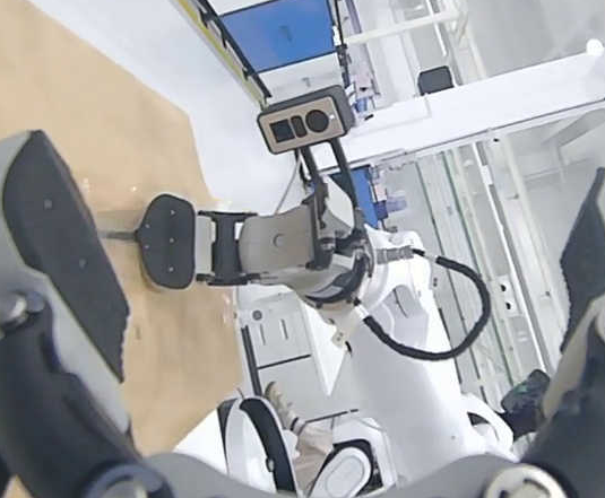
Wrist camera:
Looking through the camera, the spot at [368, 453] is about 6.9 ft away.
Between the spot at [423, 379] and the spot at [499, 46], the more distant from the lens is the spot at [499, 46].
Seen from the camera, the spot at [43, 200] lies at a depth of 0.3 ft.
